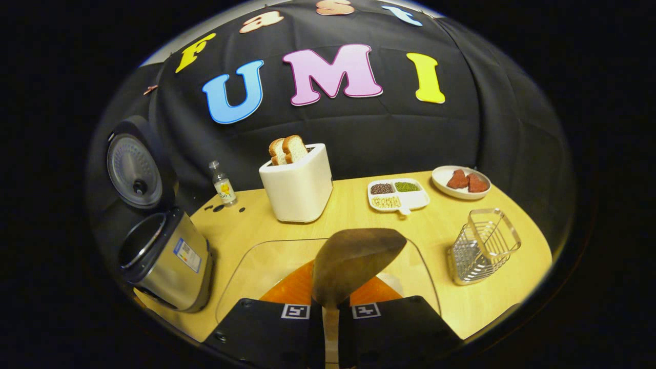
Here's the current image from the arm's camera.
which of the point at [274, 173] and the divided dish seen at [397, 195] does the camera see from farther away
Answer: divided dish seen at [397, 195]
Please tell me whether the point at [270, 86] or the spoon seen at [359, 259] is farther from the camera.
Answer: point at [270, 86]
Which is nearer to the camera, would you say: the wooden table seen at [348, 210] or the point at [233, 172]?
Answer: wooden table seen at [348, 210]
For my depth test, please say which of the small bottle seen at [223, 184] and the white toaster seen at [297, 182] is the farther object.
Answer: small bottle
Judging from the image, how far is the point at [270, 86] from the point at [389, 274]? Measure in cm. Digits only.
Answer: 75.5
